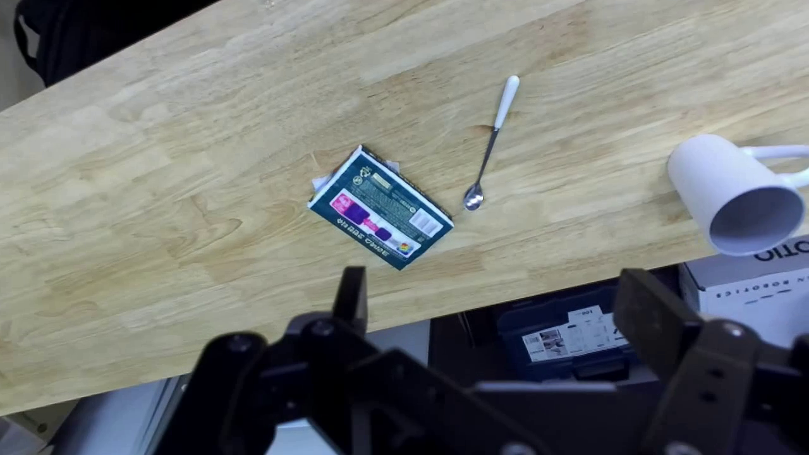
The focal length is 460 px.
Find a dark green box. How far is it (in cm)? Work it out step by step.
Pixel: (379, 208)
Edges: (334, 175), (429, 248)
Apparent span = √((429 - 334)² + (248 - 175)²) = 120 px
Physical span ≈ 15.9 cm
Distance from the camera = focal length · physical span / apparent span = 460 · 15.9 / 120 = 61.0 cm
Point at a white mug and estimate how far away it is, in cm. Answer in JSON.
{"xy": [701, 184], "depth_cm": 47.5}
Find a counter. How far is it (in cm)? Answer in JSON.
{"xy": [158, 222], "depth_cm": 67.2}
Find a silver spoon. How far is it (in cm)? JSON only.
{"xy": [490, 145], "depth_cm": 55.3}
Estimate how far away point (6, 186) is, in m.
0.659
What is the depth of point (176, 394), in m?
1.604
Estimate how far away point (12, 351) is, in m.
0.891
